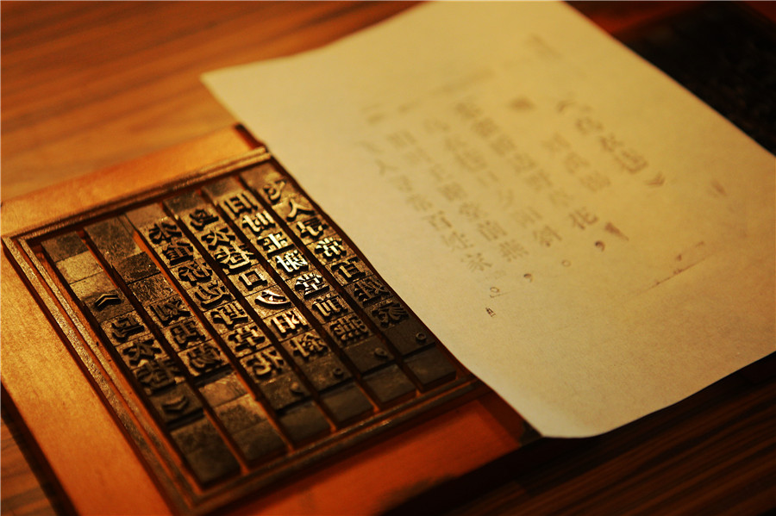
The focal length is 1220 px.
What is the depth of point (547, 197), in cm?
37.9
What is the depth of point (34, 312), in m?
0.33
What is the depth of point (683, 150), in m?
0.39
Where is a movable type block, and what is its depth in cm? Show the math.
Position in the image: (205, 451)
Edge pixels: (184, 426), (226, 476)
Size in pixels = sqrt((226 - 184)**2 + (476 - 426)**2) = 65 px
Actual size ~ 1.6 cm
Distance from the camera = focal length * actual size / size in pixels = 1220 * 1.6 / 65 = 30.0 cm
